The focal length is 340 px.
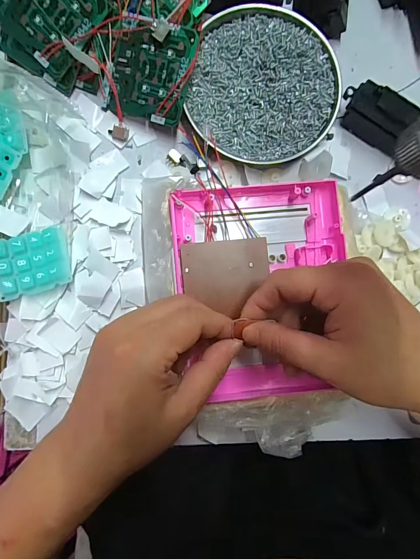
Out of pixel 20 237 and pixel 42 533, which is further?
pixel 20 237

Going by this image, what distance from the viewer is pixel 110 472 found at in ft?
0.58

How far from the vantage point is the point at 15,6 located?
0.27 metres

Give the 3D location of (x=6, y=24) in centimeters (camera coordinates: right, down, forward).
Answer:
(-16.5, -20.6, 27.5)

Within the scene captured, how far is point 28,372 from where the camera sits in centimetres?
27.8

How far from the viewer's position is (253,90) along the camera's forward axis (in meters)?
0.30

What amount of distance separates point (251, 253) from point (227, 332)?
7.7 centimetres

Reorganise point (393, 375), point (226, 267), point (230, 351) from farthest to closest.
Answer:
point (226, 267), point (230, 351), point (393, 375)

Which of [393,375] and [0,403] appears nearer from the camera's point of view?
[393,375]

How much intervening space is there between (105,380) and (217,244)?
133mm

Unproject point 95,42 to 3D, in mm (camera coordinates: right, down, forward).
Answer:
(-95, -195, 280)

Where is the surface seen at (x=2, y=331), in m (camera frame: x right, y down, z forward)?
(-0.170, 0.043, 0.275)

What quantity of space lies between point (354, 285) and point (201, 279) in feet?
0.39

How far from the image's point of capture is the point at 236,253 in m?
0.27

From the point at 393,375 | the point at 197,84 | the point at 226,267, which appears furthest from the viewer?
the point at 197,84

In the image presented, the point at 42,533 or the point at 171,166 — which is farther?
the point at 171,166

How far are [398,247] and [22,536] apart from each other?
0.34m

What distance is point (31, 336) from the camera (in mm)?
276

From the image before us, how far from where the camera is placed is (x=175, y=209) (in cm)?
26.3

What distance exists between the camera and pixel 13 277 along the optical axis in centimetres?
26.5

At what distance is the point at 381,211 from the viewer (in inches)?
12.20

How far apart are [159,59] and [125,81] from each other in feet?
0.11

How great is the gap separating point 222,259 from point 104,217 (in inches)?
4.29
